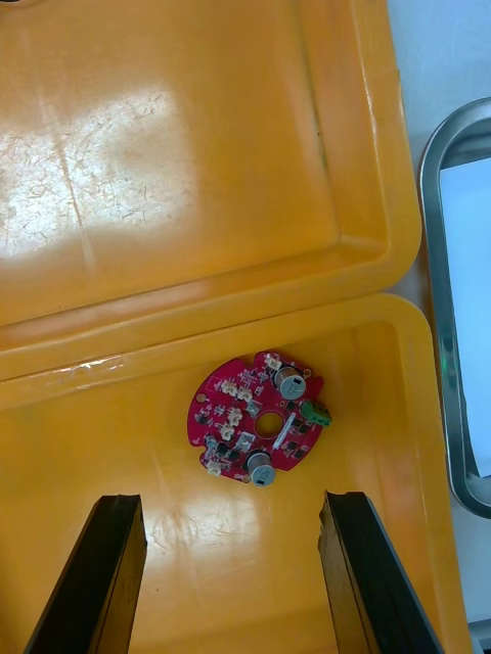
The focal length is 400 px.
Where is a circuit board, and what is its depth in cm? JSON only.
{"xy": [227, 414], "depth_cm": 25.6}
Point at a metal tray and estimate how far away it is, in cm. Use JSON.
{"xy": [470, 133], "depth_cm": 21.7}
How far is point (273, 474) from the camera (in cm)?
25.7
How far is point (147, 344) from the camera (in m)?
0.193
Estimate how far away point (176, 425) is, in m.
0.271
